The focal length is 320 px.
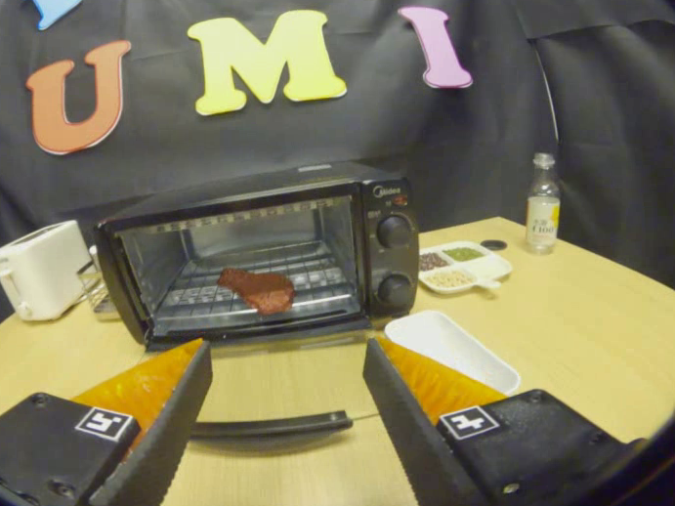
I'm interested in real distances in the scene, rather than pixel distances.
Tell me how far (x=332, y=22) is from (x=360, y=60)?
0.142 m

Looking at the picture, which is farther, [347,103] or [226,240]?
[347,103]

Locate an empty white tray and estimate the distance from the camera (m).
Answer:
(450, 350), 0.299 m

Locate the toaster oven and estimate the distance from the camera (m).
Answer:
(263, 255), 0.507 m

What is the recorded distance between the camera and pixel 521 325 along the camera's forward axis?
0.338 m

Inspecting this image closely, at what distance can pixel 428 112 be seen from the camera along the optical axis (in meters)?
0.687

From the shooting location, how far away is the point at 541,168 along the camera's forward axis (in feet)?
1.462

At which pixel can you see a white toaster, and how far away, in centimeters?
(40,270), 35.7 centimeters

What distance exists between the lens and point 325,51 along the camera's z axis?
0.599 meters

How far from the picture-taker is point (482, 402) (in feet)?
0.290

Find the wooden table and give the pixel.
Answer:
[595, 333]

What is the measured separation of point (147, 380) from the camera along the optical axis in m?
0.096

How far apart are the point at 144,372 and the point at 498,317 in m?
0.391

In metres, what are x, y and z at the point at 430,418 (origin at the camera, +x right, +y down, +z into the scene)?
(0.031, 0.061, 0.083)

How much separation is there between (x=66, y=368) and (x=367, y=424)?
37.9 centimetres

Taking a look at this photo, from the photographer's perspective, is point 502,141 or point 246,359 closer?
point 246,359

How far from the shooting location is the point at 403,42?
24.09 inches

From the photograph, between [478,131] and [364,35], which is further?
[478,131]

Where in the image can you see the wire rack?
(243, 294)

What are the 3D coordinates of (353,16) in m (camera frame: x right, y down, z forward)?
(0.072, -0.678, 0.574)

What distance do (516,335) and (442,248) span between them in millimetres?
249

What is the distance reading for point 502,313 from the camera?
1.219ft

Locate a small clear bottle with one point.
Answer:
[543,204]
